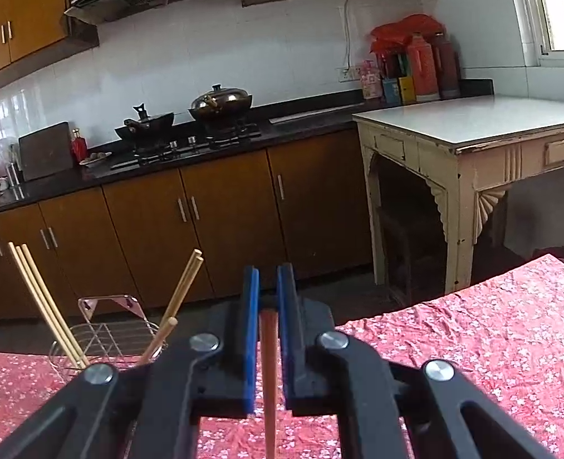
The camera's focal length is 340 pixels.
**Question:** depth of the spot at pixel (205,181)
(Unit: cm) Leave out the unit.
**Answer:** 143

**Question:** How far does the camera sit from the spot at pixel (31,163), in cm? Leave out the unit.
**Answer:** 174

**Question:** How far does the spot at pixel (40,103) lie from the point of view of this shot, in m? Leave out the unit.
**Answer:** 1.69

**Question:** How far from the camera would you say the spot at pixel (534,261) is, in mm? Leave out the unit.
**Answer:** 515

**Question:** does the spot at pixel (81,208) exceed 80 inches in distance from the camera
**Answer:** No.

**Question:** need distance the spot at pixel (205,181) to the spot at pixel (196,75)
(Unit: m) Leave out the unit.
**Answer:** 0.77

